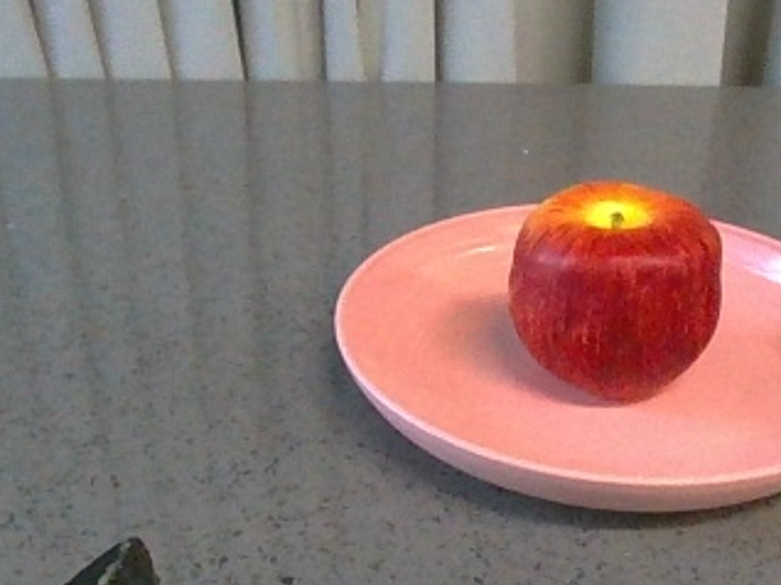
To look directly at the apple, should a person facing the camera head-on turn left or right?

left

Is the apple's pixel x-coordinate less than half the image width?

no

